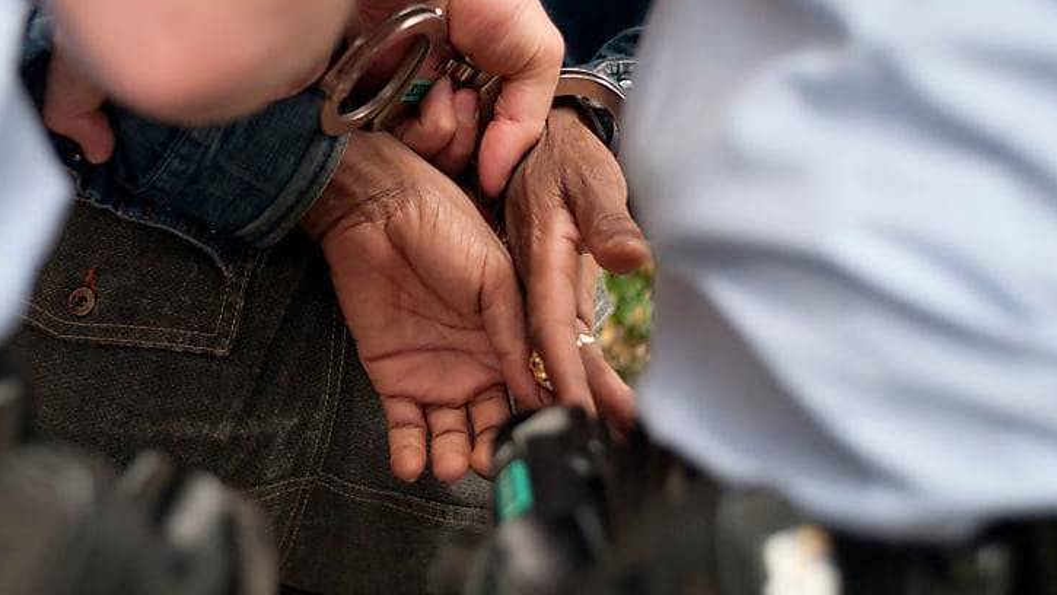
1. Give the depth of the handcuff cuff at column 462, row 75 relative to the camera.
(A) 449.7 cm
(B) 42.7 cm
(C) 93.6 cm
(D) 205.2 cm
(C) 93.6 cm
